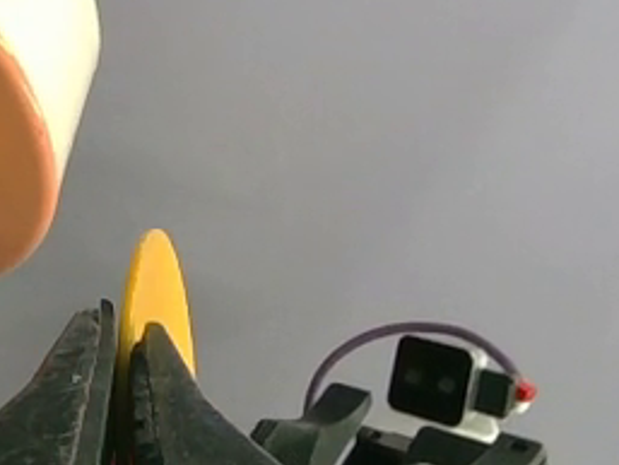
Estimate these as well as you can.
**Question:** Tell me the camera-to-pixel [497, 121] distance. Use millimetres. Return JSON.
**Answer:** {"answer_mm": 773}

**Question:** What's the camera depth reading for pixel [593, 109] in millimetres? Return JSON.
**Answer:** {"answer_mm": 763}

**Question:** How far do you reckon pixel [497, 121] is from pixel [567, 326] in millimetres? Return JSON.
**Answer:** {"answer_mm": 174}

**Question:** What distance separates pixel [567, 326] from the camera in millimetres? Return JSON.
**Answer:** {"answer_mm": 805}

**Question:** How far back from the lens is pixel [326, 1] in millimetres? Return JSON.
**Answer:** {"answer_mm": 766}

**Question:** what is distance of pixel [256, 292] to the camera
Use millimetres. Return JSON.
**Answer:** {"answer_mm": 828}

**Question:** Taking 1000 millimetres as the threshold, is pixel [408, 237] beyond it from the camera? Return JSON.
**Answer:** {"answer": false}

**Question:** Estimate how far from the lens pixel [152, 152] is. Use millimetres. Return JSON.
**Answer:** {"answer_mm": 809}

